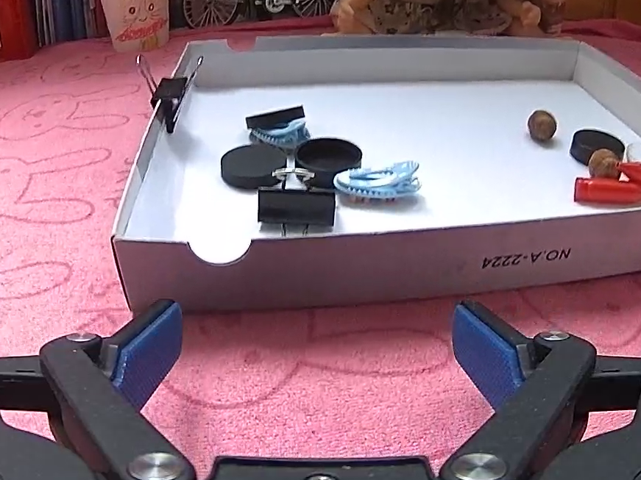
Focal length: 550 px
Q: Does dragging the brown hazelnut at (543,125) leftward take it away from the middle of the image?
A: no
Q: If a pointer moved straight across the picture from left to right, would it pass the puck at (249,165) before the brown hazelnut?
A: yes
